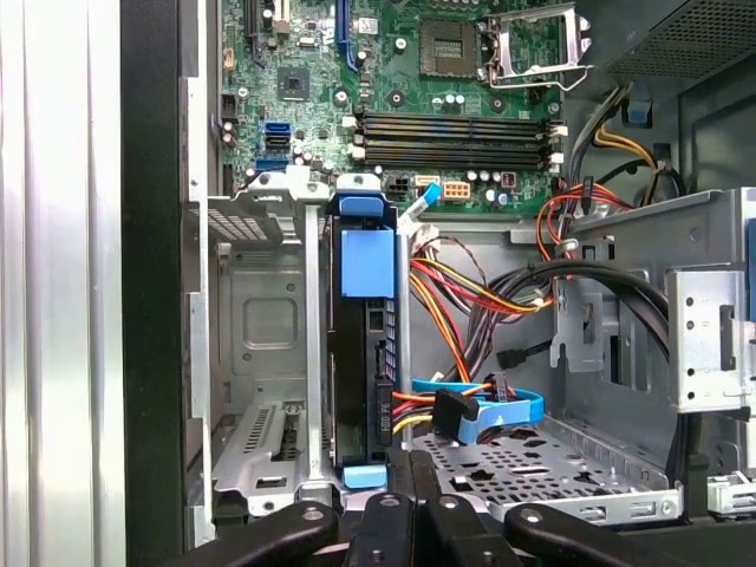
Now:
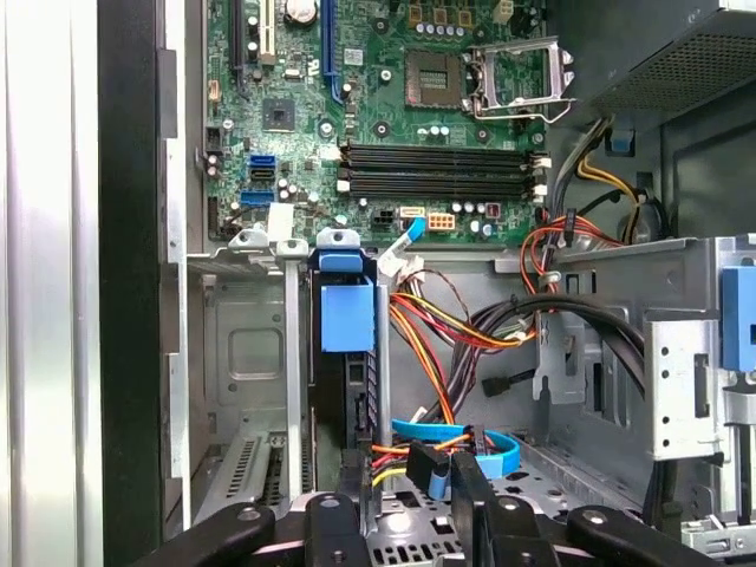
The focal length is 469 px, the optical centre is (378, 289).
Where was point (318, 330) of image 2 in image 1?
[338, 276]
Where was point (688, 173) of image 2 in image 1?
[706, 143]
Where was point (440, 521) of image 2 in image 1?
[458, 480]
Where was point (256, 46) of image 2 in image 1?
[271, 14]
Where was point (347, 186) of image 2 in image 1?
[363, 152]
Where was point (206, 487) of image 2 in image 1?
[222, 447]
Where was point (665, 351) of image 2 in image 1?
[690, 301]
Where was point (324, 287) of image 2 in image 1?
[344, 231]
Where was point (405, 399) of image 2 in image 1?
[420, 371]
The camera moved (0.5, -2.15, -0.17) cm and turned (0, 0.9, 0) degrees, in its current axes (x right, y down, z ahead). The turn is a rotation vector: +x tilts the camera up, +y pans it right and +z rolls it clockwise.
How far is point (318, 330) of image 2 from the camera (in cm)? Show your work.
Same point in image 1: (338, 276)
Lens distortion: small
Corrected for the turn = (338, 276) rotated by (0, -0.9, 0) degrees = (331, 276)
Disparity in y = 276 - 330 = -54 px
Pixels from centre = 276 - 289 = -13 px
Depth = (focal length * move down - pixels from centre * move ahead) / disparity = (469 * (-2.15) - (-13) * (-0.17)) / (-54) = (-1008.35 - 2.21) / (-54) = -1010.56 / (-54) = 18.7 cm
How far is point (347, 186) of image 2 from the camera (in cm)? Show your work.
Same point in image 1: (363, 152)
Lens distortion: small
Corrected for the turn = (363, 152) rotated by (0, -0.9, 0) degrees = (356, 152)
Disparity in y = 152 - 186 = -34 px
Pixels from centre = 152 - 289 = -137 px
Depth = (focal length * move down - pixels from centre * move ahead) / disparity = (469 * (-2.15) - (-137) * (-0.17)) / (-34) = (-1008.35 - 23.29) / (-34) = -1031.64 / (-34) = 30.3 cm
